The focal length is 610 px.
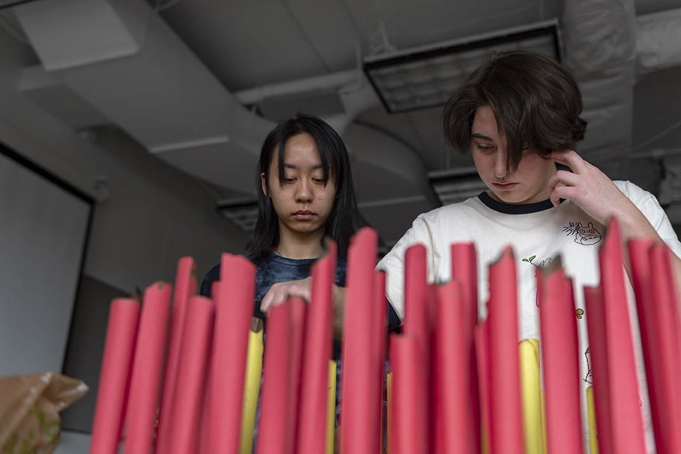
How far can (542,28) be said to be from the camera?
2.40 m

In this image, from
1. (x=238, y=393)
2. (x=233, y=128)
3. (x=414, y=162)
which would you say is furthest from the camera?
(x=414, y=162)

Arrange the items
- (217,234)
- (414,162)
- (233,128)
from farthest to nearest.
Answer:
1. (217,234)
2. (414,162)
3. (233,128)

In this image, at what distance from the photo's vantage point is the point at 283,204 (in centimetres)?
108

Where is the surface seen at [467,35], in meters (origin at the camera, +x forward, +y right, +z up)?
(3.26, 0.67, 1.02)

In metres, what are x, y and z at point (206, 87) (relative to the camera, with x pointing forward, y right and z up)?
(3.17, -0.70, 0.73)

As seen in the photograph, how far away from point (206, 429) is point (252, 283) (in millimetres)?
104

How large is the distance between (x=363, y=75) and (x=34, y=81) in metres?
1.80

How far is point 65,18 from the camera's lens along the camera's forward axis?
2.62m

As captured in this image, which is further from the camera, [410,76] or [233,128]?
[233,128]

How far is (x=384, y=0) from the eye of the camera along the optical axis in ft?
9.85

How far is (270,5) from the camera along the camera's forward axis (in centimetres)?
306

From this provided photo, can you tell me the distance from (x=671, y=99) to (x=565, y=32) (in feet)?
4.48

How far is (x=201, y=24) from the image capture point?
323 cm

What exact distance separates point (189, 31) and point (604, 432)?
10.8 feet

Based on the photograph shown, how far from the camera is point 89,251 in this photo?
146 inches

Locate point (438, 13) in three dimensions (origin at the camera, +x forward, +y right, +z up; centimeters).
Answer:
(310, 50, 108)

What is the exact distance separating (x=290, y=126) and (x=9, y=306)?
2.50 meters

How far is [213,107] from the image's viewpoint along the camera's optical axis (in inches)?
127

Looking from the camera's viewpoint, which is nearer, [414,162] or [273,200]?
[273,200]

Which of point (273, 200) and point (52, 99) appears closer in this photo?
point (273, 200)

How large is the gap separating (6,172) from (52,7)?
94 cm

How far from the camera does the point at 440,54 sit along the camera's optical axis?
8.42ft
